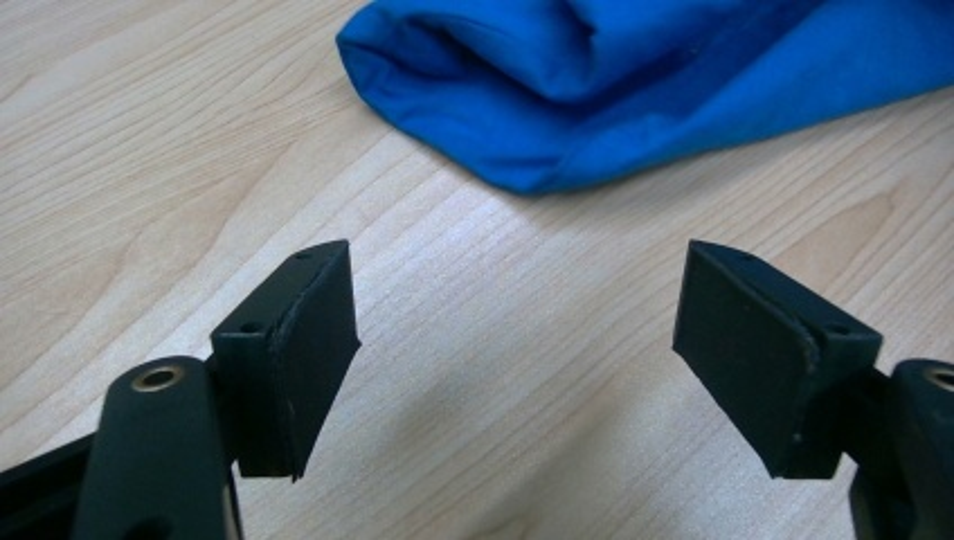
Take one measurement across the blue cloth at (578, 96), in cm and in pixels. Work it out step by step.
Real span ≈ 18.5 cm
Edges: (361, 96), (910, 96)
Span in the image = 910 - 361 = 549 px
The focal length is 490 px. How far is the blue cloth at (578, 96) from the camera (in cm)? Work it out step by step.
Depth = focal length · real span / span in the image = 490 · 18.5 / 549 = 16.5 cm
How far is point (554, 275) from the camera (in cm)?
13.9
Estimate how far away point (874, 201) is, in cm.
14.6
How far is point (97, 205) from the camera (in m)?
0.155
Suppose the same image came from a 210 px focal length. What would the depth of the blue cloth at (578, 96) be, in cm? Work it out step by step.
Depth = focal length · real span / span in the image = 210 · 18.5 / 549 = 7.1 cm
